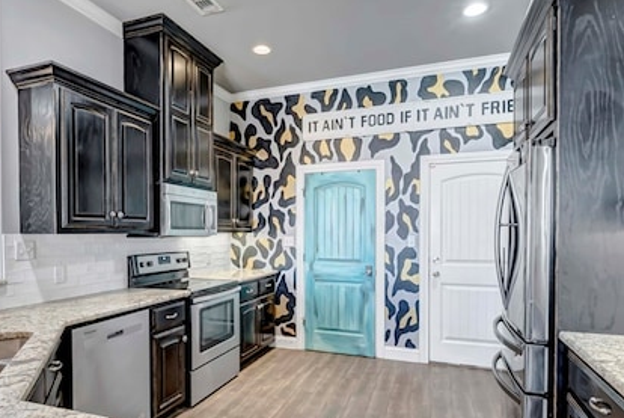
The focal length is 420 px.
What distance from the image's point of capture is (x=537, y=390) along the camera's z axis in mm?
1872

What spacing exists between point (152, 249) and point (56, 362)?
173 centimetres

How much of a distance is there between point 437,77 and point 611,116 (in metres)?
2.68

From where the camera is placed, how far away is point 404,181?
4404 mm

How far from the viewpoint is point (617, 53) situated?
1873 millimetres

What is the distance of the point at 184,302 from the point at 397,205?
240 centimetres

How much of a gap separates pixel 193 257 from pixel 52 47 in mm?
2233

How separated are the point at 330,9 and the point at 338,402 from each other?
117 inches

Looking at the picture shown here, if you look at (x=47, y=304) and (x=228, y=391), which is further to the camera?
(x=228, y=391)

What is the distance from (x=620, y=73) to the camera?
1860 millimetres

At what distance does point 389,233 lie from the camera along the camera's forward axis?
14.4 feet

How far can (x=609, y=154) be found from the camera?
6.02 feet

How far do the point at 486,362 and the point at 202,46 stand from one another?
12.9ft

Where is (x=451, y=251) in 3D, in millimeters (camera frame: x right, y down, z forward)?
(1379, 438, 4220)

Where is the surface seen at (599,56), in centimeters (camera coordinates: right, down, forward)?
(119, -63, 188)

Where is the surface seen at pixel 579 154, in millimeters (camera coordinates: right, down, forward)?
(1121, -218, 1849)

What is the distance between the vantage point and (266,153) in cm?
494

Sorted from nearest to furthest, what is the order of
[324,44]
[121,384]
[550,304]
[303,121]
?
[550,304] < [121,384] < [324,44] < [303,121]

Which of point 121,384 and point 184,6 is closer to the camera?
point 121,384

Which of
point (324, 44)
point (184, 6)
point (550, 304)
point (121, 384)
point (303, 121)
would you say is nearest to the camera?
point (550, 304)

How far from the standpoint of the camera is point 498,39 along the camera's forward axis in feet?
12.4

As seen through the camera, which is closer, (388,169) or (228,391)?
(228,391)

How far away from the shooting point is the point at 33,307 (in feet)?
7.89
